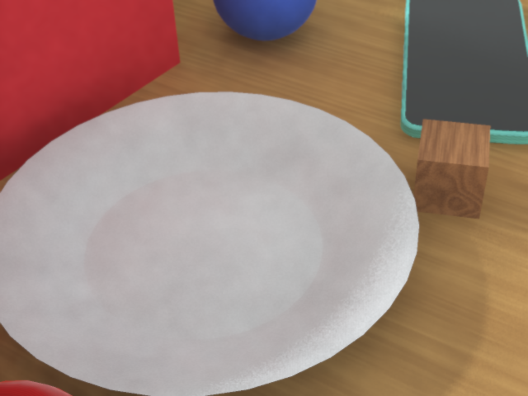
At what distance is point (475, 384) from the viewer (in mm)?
325

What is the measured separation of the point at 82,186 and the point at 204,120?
0.073 meters

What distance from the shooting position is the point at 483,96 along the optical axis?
0.456m

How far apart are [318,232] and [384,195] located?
35mm

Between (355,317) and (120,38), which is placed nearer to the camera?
(355,317)

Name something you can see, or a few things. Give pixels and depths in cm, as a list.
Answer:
- plate [202,243]: 38.4 cm

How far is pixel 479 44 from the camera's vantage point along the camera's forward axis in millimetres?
496

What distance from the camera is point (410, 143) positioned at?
441 mm

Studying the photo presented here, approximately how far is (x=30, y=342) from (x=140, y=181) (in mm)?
120

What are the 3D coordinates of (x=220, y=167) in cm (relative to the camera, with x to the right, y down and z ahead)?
(-2.2, -1.5, 42.4)

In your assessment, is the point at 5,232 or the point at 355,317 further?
the point at 5,232

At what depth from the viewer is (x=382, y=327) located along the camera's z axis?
34.8cm

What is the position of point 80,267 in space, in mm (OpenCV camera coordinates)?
(-83, 31, 374)

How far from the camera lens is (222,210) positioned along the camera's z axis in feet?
1.313

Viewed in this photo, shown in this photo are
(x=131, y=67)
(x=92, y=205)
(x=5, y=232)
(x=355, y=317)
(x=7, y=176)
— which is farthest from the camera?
(x=131, y=67)

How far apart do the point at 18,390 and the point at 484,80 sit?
0.315m

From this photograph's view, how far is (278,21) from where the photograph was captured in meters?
0.491

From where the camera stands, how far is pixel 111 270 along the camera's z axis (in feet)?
1.224
